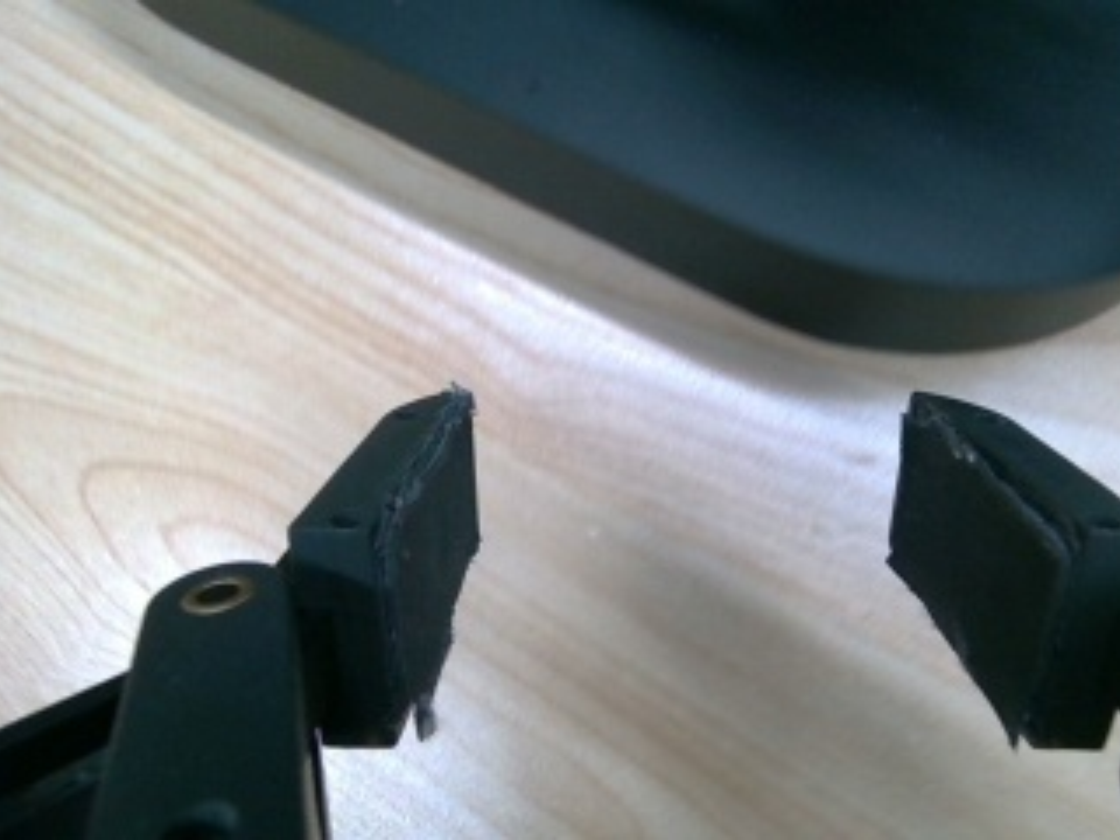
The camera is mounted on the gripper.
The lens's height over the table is 14.2 centimeters.
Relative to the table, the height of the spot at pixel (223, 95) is 0.0 centimeters.
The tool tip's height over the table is 3.2 centimeters.
